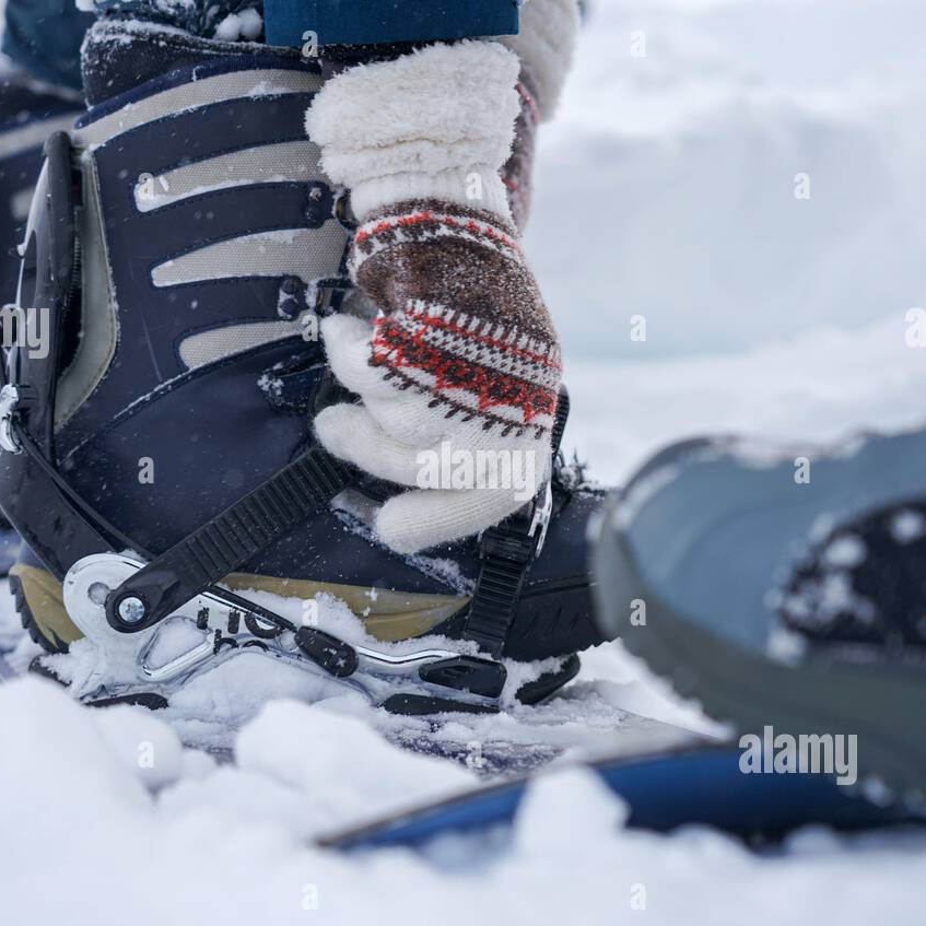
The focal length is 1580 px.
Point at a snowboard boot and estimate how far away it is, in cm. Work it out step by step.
Pixel: (232, 412)
Endpoints: (90, 37), (390, 708)
Apparent span = √((390 − 90)² + (708 − 37)²) = 735 px
Real span ≈ 35.1 cm
Distance = focal length × real span / apparent span = 1580 × 35.1 / 735 = 75.5 cm
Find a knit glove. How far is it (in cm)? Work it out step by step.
Pixel: (436, 293)
Endpoints: (419, 50), (457, 537)
Apparent span = √((457 − 419)² + (537 − 50)²) = 488 px
Real span ≈ 21.5 cm
Distance = focal length × real span / apparent span = 1580 × 21.5 / 488 = 69.6 cm
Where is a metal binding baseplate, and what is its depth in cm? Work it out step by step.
Pixel: (246, 634)
Endpoints: (71, 618), (502, 686)
Apparent span = √((502 − 71)² + (686 − 618)²) = 436 px
Real span ≈ 20.8 cm
Distance = focal length × real span / apparent span = 1580 × 20.8 / 436 = 75.4 cm
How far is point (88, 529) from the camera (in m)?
0.74
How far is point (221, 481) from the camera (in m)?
0.75
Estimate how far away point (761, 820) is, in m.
0.57
